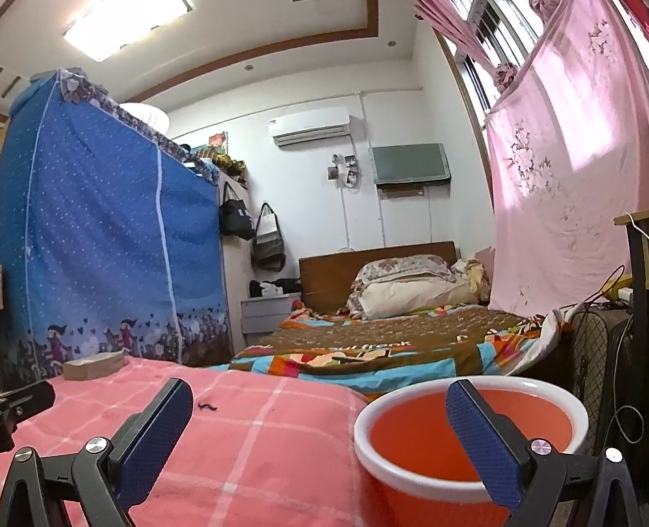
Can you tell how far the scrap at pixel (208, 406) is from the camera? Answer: 0.31 m
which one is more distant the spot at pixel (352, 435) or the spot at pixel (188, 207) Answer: the spot at pixel (188, 207)
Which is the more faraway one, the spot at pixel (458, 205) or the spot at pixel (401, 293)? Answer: the spot at pixel (458, 205)
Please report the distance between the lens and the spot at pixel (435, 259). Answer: 2.24 m
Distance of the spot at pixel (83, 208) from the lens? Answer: 0.87 m
